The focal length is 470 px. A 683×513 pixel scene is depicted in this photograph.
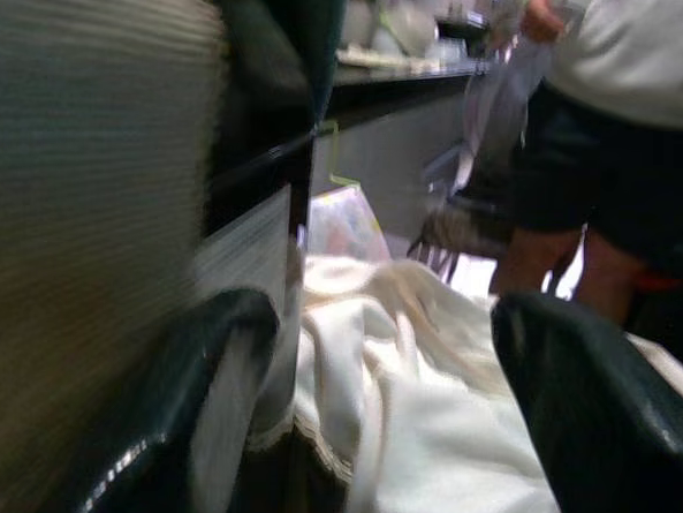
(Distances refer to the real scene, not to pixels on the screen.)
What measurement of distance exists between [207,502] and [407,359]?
0.719 ft

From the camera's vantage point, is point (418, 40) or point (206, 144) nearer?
point (206, 144)

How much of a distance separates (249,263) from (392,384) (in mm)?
157

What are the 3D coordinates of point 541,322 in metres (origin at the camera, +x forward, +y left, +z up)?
(0.082, -0.036, -0.012)

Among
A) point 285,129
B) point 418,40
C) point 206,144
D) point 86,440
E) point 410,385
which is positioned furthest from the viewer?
point 418,40

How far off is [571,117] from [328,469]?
89.2cm

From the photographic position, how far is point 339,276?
1.017 feet

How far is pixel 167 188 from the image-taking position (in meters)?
0.073

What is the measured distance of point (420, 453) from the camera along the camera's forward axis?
0.230 metres

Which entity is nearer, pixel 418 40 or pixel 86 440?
pixel 86 440

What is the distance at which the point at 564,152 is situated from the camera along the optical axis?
93.0 cm

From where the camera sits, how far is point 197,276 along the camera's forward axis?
3.56 inches

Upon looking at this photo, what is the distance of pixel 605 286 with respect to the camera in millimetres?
1105

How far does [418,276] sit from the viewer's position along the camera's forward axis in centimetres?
29.6

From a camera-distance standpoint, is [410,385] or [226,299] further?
[410,385]

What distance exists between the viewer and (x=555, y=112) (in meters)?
0.924

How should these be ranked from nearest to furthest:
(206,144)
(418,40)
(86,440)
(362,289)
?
(86,440), (206,144), (362,289), (418,40)

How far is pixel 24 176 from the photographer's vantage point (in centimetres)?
5.2

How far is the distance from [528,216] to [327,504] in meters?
0.920

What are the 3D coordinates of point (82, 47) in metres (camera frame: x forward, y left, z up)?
(0.055, 0.031, 0.025)

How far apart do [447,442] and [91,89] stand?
0.227 m

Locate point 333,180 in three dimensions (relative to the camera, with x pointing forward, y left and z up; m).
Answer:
(0.743, 0.012, 0.121)

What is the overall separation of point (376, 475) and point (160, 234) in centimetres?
19.7
